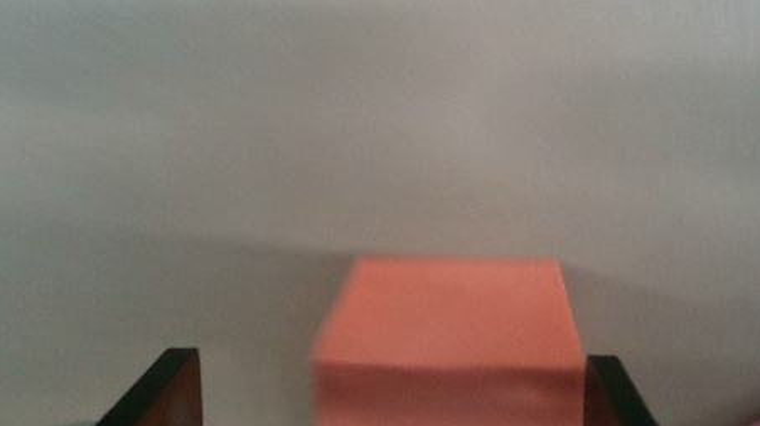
Query: Tell the distance of the fingers tips to the orange block at pixel (447, 394). In inches, please.
Result: 0.9 in
